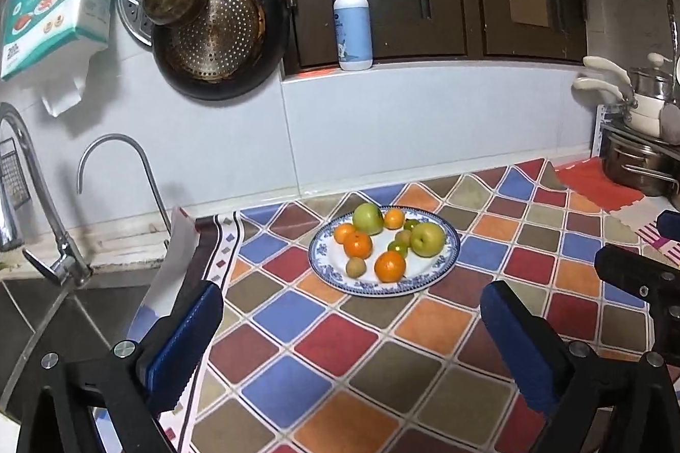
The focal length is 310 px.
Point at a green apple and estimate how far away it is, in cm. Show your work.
Location: (427, 237)
Endpoints: (427, 222), (427, 257)
Apparent span = 257 - 222 = 35 px
Physical span ≈ 4.7 cm
Depth = focal length * physical span / apparent span = 310 * 4.7 / 35 = 41.6 cm
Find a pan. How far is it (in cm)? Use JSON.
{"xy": [220, 55], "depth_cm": 40.8}
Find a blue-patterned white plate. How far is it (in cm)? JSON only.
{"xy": [328, 258], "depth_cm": 44.5}
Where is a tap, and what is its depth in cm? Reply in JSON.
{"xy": [112, 136], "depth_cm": 34.8}
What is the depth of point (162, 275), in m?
0.39
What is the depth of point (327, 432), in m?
0.22
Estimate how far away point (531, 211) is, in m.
0.51
